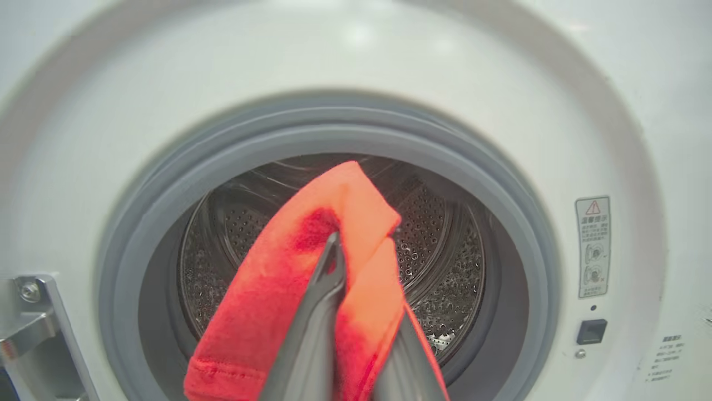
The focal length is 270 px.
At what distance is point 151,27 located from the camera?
0.12 meters

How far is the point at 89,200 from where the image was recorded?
0.14 meters

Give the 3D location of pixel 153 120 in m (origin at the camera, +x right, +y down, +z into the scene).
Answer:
(-0.102, -0.048, 0.133)

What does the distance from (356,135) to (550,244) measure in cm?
14.2

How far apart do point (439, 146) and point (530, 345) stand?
0.16m

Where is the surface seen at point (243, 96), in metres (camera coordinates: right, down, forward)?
(-0.056, -0.059, 0.133)

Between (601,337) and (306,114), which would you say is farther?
(601,337)

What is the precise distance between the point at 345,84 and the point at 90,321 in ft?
0.68

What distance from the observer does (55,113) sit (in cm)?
12.5

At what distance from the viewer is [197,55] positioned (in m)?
0.13

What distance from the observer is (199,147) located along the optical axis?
13.8 centimetres

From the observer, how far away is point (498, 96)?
5.52 inches

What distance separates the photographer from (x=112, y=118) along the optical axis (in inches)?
5.12

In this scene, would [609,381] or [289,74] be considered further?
[609,381]

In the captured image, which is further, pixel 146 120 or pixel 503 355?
pixel 503 355

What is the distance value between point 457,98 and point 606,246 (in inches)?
5.59

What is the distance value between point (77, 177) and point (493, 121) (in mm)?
220

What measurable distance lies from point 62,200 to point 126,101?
0.07m

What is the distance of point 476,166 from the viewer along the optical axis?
0.478 feet

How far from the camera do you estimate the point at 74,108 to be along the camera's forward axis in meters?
0.13

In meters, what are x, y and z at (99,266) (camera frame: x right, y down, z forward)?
(-0.150, 0.029, 0.153)
